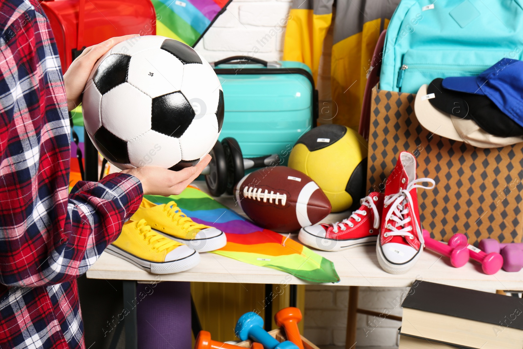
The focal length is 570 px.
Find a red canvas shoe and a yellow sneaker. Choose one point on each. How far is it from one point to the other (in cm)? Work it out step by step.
Red canvas shoe: pixel (401, 218), depth: about 110.4 cm
Yellow sneaker: pixel (180, 226), depth: about 112.9 cm
Difference across the image: about 42.9 cm
Depth difference = 112.9 - 110.4 = 2.5 cm
Straight-line distance = sqrt(difference across the image^2 + depth difference^2) = sqrt(42.9^2 + 2.5^2) = 43.0 cm
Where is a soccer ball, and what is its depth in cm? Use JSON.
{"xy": [153, 104], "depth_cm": 90.6}
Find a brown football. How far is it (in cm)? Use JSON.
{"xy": [281, 199], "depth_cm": 114.4}
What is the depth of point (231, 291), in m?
1.544
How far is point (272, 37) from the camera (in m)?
1.643
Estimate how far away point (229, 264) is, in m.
1.076
